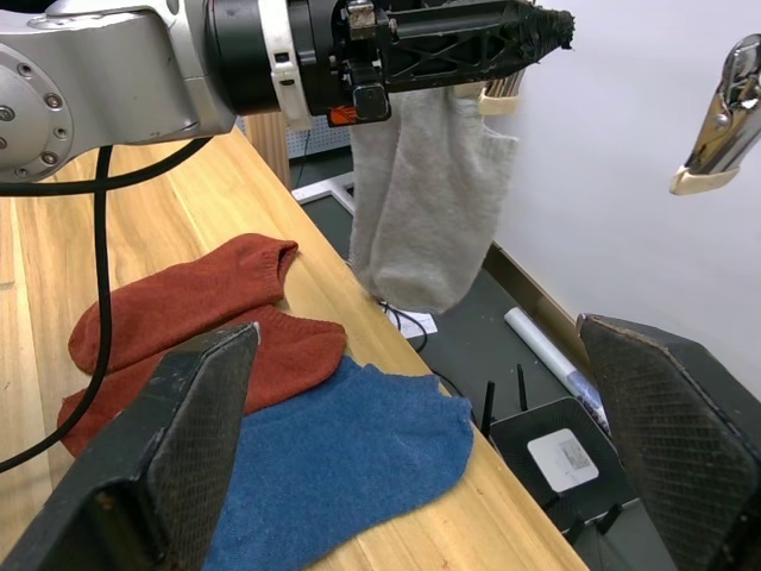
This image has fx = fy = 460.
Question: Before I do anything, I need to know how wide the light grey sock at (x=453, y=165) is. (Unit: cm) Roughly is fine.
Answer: Around 7cm.

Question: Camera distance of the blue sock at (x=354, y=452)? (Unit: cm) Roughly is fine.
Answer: Around 27cm.

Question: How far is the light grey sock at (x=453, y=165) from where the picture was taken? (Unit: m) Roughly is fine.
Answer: Around 0.26m.

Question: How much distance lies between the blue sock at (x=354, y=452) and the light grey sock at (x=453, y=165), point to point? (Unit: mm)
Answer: Around 176mm.

